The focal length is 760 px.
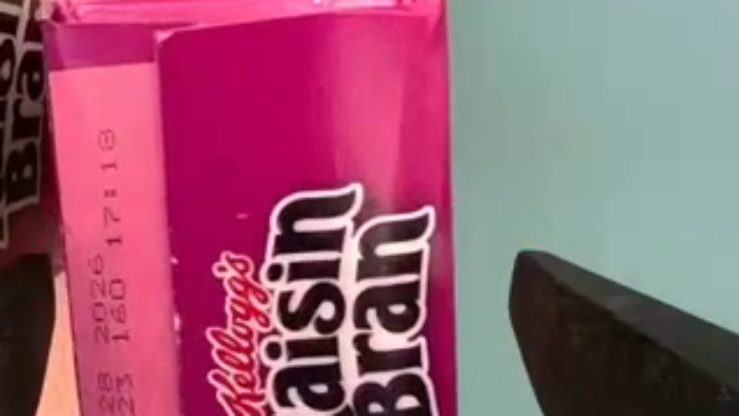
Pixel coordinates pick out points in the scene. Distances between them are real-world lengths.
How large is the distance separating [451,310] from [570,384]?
0.026m

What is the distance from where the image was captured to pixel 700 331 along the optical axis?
0.088m

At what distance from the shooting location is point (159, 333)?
0.075m

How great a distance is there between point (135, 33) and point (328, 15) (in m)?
0.019

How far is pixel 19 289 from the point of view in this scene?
0.086 meters

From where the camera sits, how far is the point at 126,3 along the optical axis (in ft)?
0.227

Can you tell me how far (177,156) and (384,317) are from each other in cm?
2.7

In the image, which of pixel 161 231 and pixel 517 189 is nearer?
pixel 161 231

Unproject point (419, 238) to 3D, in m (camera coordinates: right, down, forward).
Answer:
(0.005, 0.003, 0.079)

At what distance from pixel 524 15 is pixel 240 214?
0.188m

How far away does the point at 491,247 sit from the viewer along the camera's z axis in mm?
253

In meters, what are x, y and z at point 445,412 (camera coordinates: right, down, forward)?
(0.007, 0.021, 0.083)

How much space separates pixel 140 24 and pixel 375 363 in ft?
0.137

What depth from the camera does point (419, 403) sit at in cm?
8.2

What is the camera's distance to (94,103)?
0.070m

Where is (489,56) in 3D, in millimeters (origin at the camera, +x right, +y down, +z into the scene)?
(36, -47, 243)

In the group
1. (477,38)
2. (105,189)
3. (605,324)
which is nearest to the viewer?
(105,189)

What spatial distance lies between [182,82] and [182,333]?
25mm

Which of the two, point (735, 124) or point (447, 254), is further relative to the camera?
point (735, 124)

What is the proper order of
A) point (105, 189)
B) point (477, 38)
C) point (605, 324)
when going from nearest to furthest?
point (105, 189)
point (605, 324)
point (477, 38)

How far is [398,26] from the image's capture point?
7.5 centimetres

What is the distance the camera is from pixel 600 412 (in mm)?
94

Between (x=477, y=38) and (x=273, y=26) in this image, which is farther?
(x=477, y=38)
